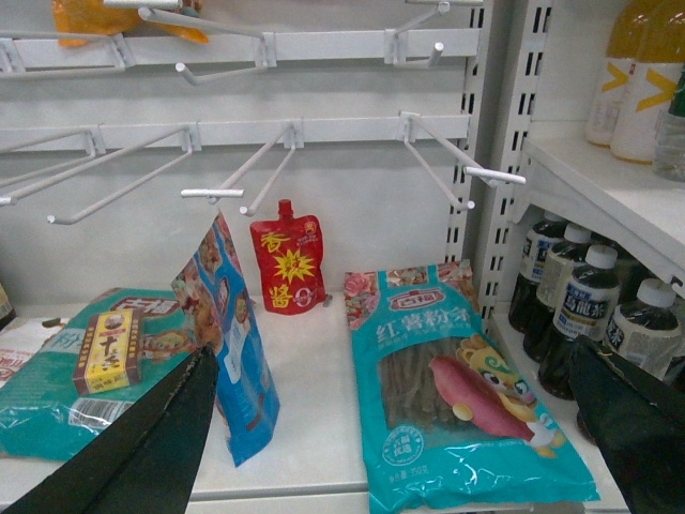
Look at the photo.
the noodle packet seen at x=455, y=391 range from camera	17.7 inches
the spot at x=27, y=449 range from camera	17.1 inches
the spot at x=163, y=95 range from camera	21.3 inches
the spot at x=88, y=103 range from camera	21.4 inches
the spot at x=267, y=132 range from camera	21.7 inches
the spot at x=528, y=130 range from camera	23.4 inches
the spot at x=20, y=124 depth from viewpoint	21.7 inches
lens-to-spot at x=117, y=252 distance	26.1 inches
